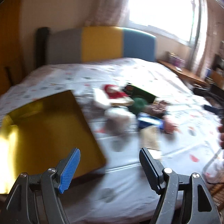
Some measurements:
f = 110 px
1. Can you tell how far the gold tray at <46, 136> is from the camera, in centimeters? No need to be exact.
24
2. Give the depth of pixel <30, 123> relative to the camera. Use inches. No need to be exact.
10
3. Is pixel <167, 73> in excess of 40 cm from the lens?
yep
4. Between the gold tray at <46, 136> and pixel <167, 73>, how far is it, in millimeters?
798
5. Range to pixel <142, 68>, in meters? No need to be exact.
0.68
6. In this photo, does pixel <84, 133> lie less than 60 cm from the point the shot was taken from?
yep
